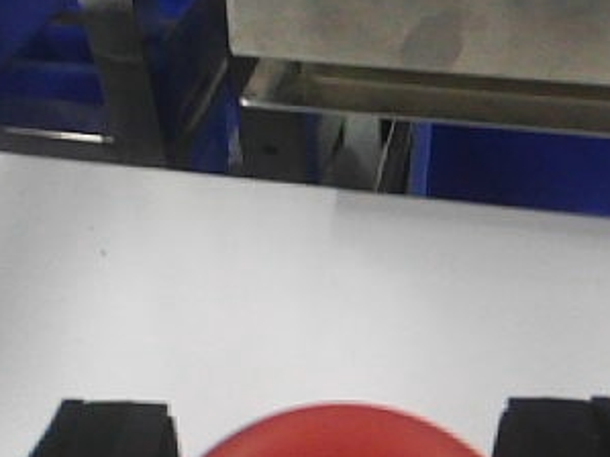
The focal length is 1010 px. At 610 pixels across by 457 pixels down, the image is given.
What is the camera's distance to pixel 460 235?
0.579 meters

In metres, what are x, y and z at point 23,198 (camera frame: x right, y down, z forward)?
(-0.171, -0.018, 0.620)

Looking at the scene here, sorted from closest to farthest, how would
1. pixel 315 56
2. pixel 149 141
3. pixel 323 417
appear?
pixel 323 417, pixel 315 56, pixel 149 141

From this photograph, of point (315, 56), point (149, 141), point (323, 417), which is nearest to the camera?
point (323, 417)

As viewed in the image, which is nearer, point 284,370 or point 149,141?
point 284,370

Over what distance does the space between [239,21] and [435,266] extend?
17.4 centimetres

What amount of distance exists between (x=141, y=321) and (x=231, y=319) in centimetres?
4.9

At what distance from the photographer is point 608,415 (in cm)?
11.0

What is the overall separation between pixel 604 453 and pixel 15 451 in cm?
44.2

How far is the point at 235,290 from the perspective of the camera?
56.1 cm

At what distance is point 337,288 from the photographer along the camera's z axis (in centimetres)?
55.8

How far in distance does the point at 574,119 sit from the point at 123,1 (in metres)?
0.301

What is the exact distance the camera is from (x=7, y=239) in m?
0.598

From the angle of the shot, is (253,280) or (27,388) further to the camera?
(253,280)

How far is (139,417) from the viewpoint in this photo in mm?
115

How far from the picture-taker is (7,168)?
63.8 centimetres

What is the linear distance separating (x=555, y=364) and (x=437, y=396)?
64 millimetres

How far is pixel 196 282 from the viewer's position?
0.568 metres

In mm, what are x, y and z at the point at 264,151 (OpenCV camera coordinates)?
(-31, -58, 762)

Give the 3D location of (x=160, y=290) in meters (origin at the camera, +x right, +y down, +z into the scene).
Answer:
(-0.080, 0.035, 0.565)

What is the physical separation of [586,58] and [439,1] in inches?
3.01

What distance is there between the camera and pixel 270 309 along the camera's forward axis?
0.551 metres
